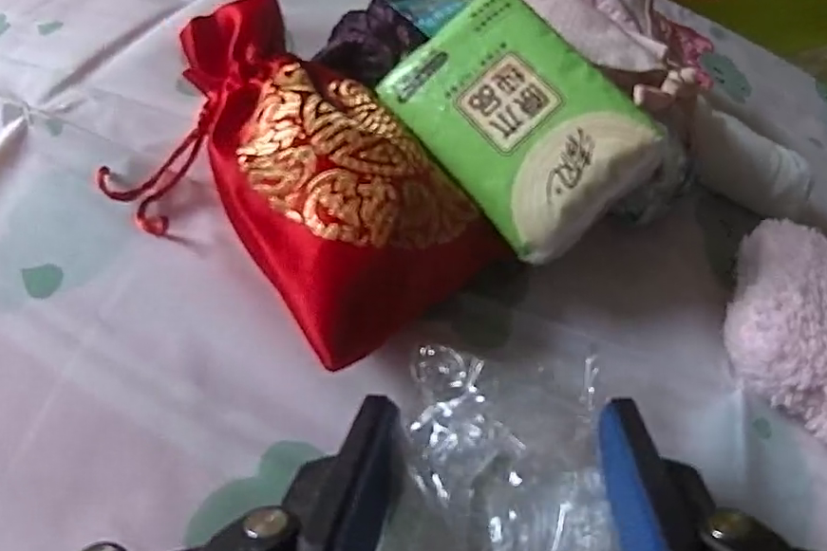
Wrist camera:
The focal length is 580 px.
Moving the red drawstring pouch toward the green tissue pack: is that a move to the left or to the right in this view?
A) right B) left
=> A
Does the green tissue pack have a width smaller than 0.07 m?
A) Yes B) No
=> A
